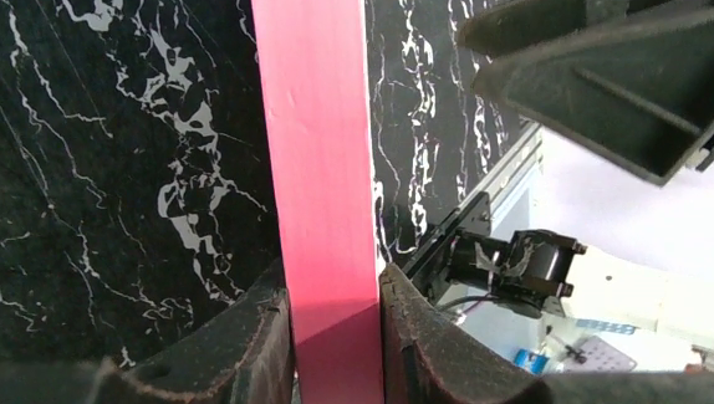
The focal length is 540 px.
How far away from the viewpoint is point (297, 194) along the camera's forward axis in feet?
0.350

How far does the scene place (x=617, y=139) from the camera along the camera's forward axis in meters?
0.203

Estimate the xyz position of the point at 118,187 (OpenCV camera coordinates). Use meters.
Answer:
(-0.132, -0.008, 0.295)

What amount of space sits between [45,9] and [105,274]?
0.140 m

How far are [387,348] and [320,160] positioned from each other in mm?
39

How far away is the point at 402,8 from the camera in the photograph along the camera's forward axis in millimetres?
484

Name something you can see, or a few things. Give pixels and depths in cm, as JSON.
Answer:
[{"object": "bench", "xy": [15, 148], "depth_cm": 24.9}]

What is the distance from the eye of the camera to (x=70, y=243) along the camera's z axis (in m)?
0.278

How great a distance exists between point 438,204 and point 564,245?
0.139 metres

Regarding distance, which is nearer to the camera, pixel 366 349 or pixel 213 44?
pixel 366 349

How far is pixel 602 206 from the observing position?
2.687 ft

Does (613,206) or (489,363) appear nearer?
(489,363)

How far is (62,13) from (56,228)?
107 millimetres

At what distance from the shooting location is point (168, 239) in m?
0.327

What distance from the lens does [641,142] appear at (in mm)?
202

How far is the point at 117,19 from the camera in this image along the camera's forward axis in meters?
0.277

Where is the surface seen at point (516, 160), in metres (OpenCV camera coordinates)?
(0.229, -0.059, 0.775)

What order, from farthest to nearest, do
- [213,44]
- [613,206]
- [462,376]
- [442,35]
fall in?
[613,206] > [442,35] > [213,44] > [462,376]
